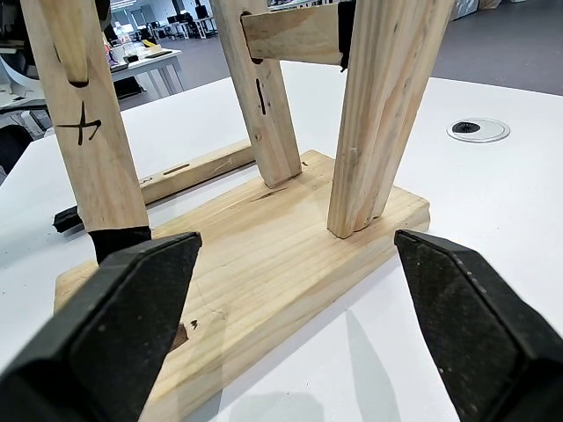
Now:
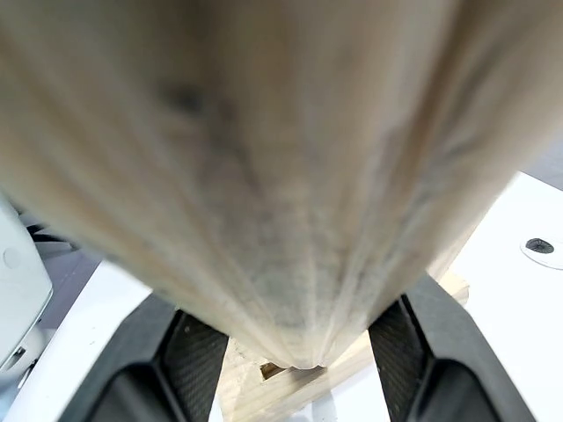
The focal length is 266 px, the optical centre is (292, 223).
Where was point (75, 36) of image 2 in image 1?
out of view
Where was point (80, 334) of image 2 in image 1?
out of view
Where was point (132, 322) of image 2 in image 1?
on the gripper
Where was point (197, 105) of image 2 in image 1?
out of view
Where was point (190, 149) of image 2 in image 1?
out of view
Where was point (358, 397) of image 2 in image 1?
[319, 344]
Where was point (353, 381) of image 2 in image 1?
[308, 327]
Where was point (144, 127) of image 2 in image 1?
out of view
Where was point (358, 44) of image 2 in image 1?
out of view
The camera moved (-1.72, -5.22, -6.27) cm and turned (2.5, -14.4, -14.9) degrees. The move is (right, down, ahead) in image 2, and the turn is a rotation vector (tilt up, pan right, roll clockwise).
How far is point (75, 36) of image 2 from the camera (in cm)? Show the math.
In image 1: out of view, so can't triangulate
Depth ≈ 3.0 cm
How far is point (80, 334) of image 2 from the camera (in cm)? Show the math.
In image 1: out of view, so can't triangulate
Depth ≈ 29.5 cm
